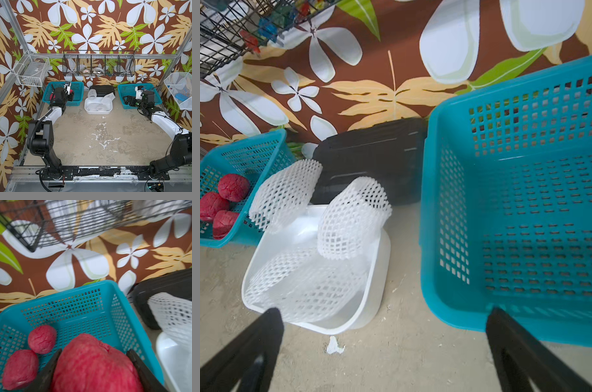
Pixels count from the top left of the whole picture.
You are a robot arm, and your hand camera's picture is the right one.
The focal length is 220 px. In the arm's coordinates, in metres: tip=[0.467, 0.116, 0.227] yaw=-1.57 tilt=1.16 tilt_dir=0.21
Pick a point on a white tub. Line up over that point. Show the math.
White tub: pixel (369, 305)
Going straight down, the gripper lands at: (462, 355)
Error right in the image ≈ -0.095 m
Error up in the image ≈ 0.046 m
Image right, in the arm's axes = (cos(yaw), sin(yaw)) = (cos(-1.57), sin(-1.57)) = (0.001, -1.000)
Image up, in the arm's axes = (-sin(yaw), cos(yaw)) = (1.000, 0.001)
Move = error right * image right + error up * image up = -0.095 * (0.001, -1.000) + 0.046 * (1.000, 0.001) = (0.046, 0.095) m
Goal = tip + move = (0.467, 0.116) + (0.046, 0.095) = (0.513, 0.211) m
Distance to move = sqrt(0.046^2 + 0.095^2) = 0.106 m
Already lined up (within 0.02 m)? 0.106 >= 0.02, so no
